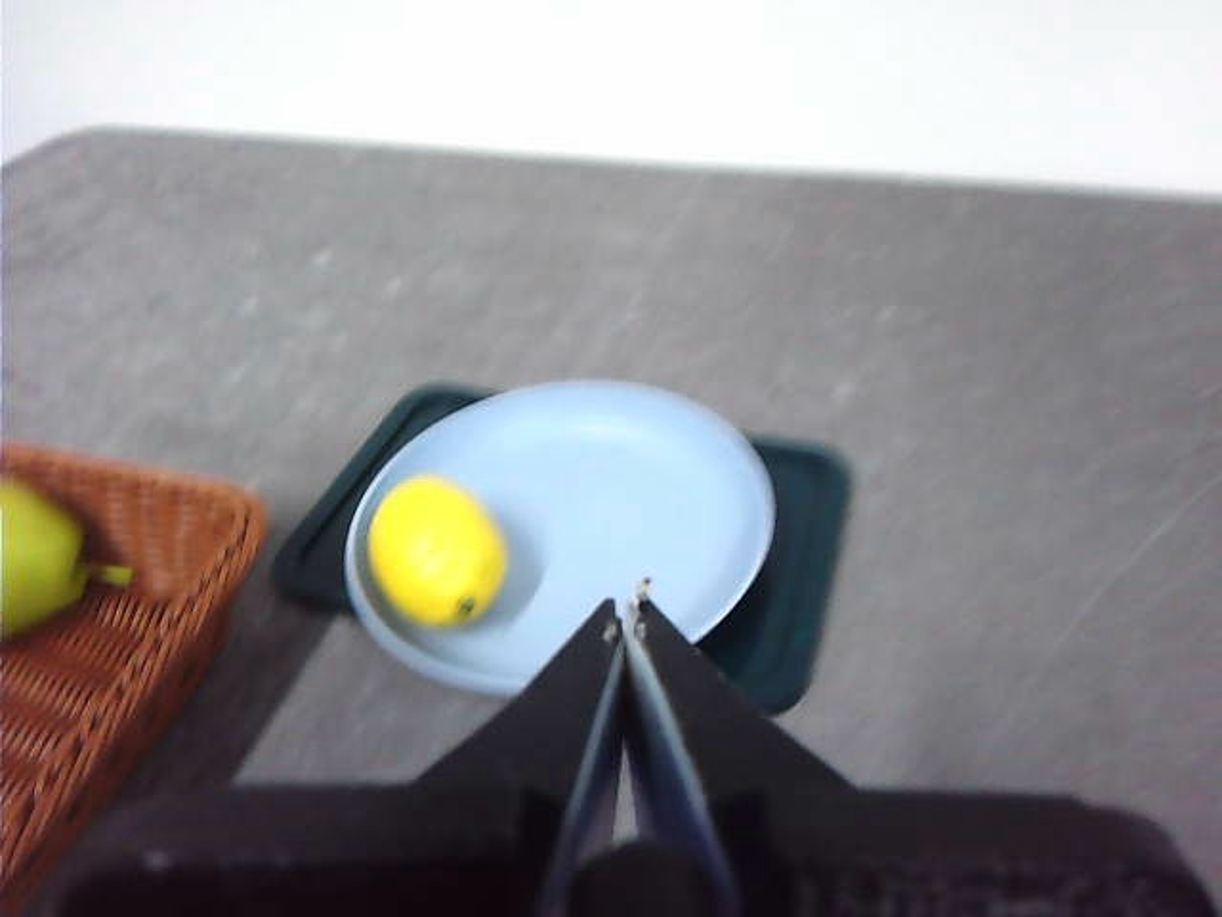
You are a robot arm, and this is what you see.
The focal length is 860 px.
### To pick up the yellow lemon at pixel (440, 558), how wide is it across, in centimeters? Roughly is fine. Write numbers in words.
Five centimetres.

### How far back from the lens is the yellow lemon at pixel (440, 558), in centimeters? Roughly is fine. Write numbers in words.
Thirty-six centimetres.

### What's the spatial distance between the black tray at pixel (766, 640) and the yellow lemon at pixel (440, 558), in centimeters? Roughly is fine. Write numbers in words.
Fifteen centimetres.

